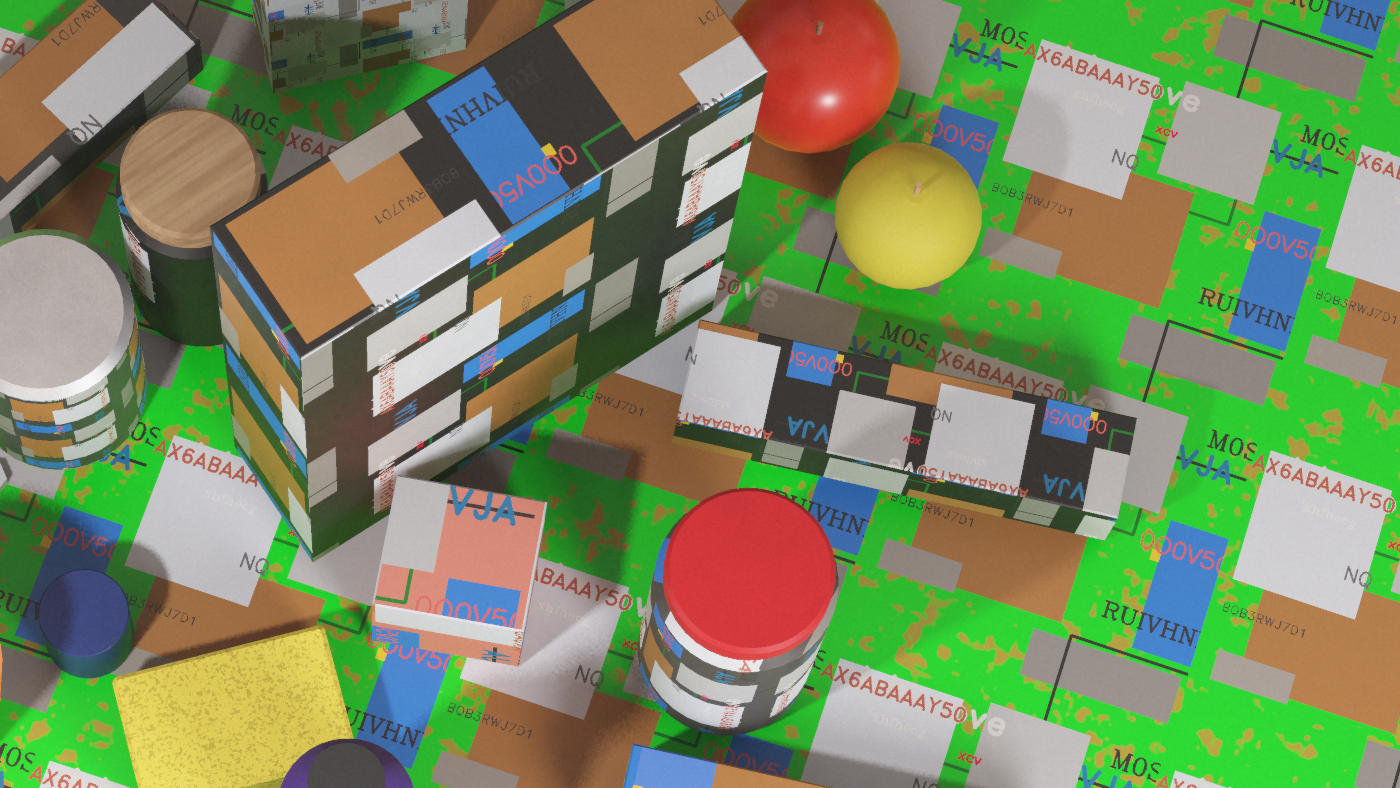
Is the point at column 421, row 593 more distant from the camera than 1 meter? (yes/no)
Yes.
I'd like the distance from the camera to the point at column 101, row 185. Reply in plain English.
The camera is 1.91 meters from the point at column 101, row 185.
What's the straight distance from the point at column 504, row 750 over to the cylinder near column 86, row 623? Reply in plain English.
Roughly 0.18 meters in a straight line.
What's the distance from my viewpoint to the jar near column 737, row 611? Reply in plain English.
The camera is 1.73 meters from the jar near column 737, row 611.
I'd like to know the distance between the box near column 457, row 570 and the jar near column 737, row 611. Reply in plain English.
Approximately 0.14 meters.
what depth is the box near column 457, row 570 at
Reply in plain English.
Close to 1.81 meters.
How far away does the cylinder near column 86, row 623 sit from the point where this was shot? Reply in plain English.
Around 1.82 meters.
